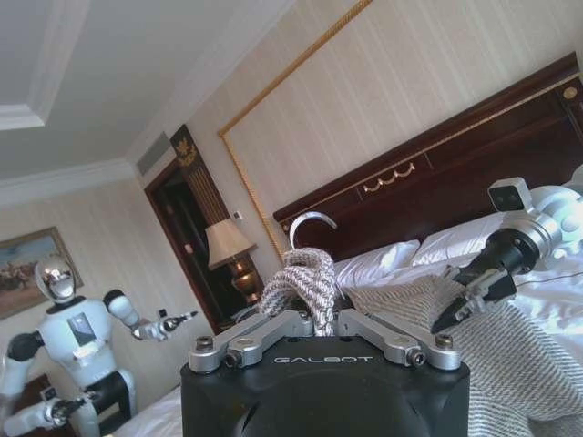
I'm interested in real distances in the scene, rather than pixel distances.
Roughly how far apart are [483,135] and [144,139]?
122.53 inches

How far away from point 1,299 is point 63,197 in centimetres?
104.4

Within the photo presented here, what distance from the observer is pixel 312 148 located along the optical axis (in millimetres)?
2450

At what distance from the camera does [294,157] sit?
2.563 metres

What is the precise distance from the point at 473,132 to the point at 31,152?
323.3 cm

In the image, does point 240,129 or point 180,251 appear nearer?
point 240,129

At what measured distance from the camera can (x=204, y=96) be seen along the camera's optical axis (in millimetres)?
2925

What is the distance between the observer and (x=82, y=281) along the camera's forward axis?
3.339 meters

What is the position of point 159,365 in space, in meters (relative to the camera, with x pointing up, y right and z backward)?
(-1.418, -1.330, -3.568)

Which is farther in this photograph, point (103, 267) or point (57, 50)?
point (103, 267)

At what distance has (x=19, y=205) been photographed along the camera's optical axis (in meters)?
3.194

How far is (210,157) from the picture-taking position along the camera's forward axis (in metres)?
3.118

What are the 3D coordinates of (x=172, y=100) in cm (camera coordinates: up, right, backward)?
(108.4, -106.0, -314.8)

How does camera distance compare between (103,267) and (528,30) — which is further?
(103,267)

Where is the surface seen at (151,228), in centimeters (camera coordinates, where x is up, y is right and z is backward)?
(-4.9, -156.0, -395.4)

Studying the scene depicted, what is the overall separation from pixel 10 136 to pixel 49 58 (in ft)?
2.581

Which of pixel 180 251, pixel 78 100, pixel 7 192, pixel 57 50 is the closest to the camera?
pixel 57 50

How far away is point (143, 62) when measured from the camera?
2.477m

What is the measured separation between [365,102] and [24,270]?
122.14 inches

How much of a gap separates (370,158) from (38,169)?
2.998 metres

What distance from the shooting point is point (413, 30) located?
1.848 metres

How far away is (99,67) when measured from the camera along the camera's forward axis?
2.307 m

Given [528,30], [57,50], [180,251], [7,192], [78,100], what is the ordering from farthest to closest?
[180,251], [7,192], [78,100], [57,50], [528,30]
